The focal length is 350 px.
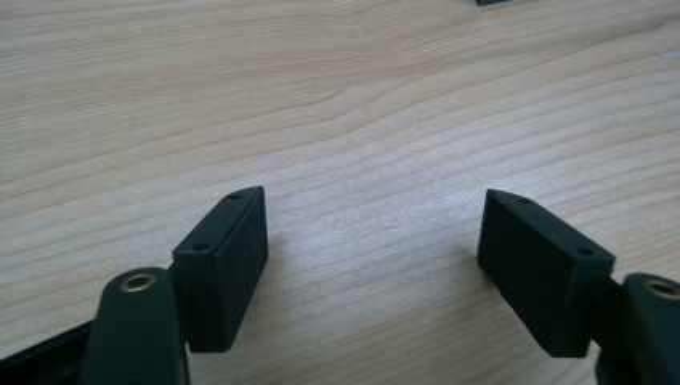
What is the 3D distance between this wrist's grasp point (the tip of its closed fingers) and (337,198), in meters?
0.01

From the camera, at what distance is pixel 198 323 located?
0.210 ft

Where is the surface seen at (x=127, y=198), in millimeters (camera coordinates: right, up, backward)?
(-71, -2, -116)

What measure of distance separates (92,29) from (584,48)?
224mm

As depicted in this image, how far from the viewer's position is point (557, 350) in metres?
0.06

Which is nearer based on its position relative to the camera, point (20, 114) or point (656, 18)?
point (20, 114)

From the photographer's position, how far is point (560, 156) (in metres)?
0.12

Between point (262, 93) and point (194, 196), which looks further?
point (262, 93)

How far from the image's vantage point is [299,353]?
0.305ft

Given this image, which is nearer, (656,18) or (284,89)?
(284,89)

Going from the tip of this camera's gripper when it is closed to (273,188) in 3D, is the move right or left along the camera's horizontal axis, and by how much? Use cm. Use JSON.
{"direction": "left", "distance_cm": 3.3}

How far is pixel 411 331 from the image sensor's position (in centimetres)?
9.6

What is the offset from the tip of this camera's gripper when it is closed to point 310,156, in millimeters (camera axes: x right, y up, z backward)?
(-21, 19, -12)

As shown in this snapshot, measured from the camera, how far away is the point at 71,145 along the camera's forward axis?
127mm

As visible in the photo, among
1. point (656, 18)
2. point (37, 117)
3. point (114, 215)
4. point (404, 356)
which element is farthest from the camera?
point (656, 18)

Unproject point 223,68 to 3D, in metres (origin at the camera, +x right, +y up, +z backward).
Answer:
(-0.049, 0.053, -0.147)

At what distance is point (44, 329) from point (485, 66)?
17.9 centimetres

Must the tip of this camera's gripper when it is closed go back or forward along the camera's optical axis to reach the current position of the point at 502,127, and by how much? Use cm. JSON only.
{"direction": "forward", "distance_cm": 1.9}

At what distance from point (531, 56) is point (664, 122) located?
5.5cm

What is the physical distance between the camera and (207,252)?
6.1 centimetres

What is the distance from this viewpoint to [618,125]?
0.13m

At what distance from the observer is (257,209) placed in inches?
3.32

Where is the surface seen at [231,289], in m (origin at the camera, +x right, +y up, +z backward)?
(-0.021, -0.019, -0.067)

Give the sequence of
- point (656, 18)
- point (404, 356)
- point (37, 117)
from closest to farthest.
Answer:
point (404, 356) → point (37, 117) → point (656, 18)

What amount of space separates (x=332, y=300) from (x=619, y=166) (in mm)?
113

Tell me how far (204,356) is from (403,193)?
0.251ft
